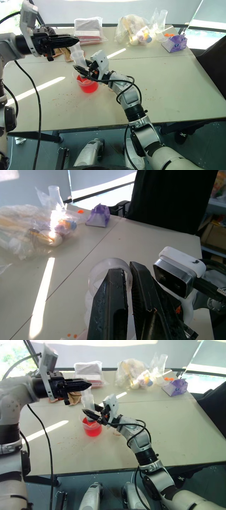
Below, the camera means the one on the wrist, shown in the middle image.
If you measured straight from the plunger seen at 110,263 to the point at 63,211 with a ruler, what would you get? About 58.6cm
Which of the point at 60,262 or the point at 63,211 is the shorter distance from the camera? The point at 60,262
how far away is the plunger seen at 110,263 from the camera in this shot About 9.3cm
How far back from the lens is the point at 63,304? About 34.3cm
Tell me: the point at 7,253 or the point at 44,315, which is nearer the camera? The point at 44,315
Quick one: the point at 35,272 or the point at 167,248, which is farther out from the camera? The point at 35,272
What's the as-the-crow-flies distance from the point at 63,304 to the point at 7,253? About 28.7cm
